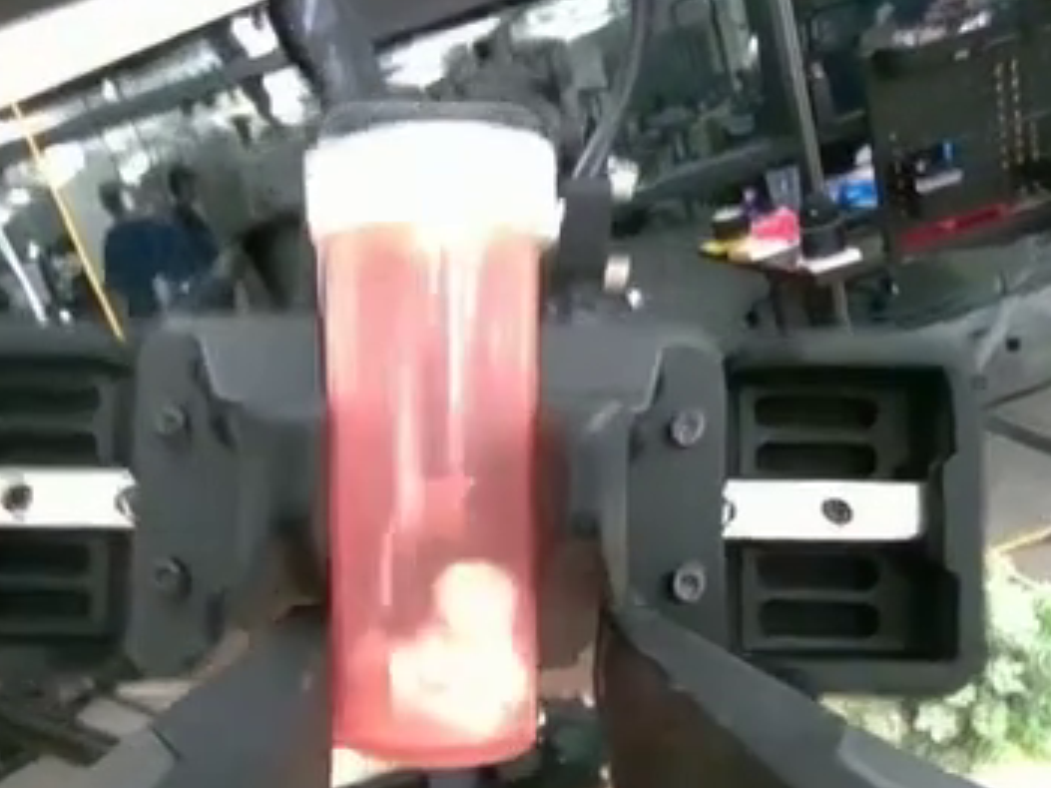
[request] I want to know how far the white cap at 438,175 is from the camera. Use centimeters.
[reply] approximately 9.5 centimetres
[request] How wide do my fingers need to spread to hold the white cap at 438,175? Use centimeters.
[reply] approximately 1.1 centimetres
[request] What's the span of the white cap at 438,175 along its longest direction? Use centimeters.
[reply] approximately 2.6 centimetres
